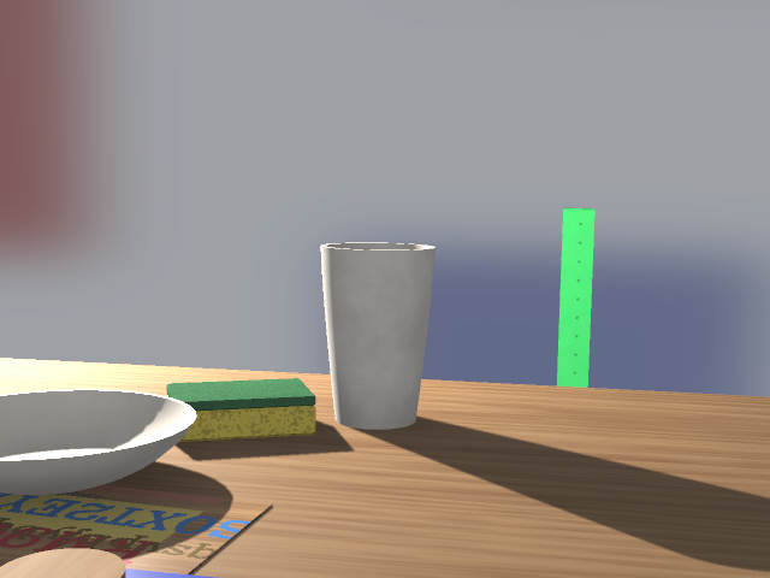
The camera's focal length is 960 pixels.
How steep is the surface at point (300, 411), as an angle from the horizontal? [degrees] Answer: 86°.
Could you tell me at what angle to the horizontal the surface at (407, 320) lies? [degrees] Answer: 85°.
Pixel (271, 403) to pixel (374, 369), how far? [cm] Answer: 7 centimetres.
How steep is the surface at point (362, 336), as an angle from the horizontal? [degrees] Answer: 84°.
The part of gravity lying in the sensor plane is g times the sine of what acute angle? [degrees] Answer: 84°.
